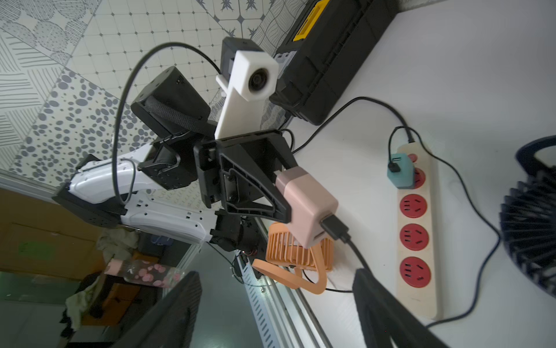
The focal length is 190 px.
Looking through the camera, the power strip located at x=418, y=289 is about 0.260 metres away.
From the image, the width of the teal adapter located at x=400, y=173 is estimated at 0.043 metres.
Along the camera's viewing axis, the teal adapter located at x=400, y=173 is 0.291 metres out.
